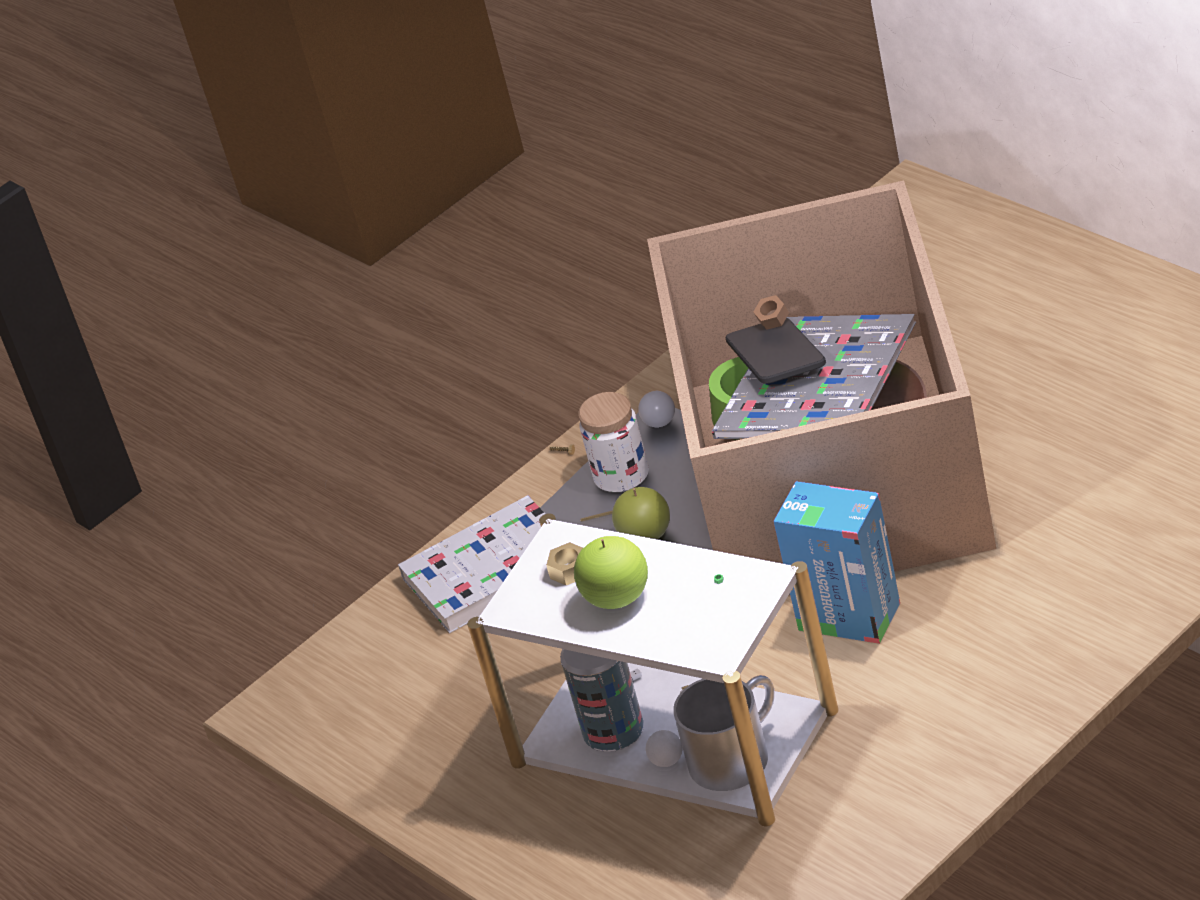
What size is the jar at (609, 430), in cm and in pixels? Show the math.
True span ≈ 11.5 cm
Edges: (600, 393), (625, 490)
Span in pixels = √((625 − 600)² + (490 − 393)²) = 100 px
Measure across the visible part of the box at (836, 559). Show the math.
True span ≈ 17.4 cm
Edges: (821, 485), (852, 638)
Span in pixels = √((852 − 821)² + (638 − 485)²) = 156 px
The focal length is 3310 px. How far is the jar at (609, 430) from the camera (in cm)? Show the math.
Distance from the camera = focal length × true span ÷ span in pixels = 3310 × 11.5 ÷ 100 = 380.6 cm
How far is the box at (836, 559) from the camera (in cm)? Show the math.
Distance from the camera = focal length × true span ÷ span in pixels = 3310 × 17.4 ÷ 156 = 369.2 cm
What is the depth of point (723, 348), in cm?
388.5
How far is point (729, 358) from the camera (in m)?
3.895
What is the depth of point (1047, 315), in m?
3.892
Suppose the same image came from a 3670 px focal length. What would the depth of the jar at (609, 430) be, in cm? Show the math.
Distance from the camera = focal length × true span ÷ span in pixels = 3670 × 11.5 ÷ 100 = 422.1 cm
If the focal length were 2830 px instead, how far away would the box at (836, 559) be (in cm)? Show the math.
Distance from the camera = focal length × true span ÷ span in pixels = 2830 × 17.4 ÷ 156 = 315.7 cm
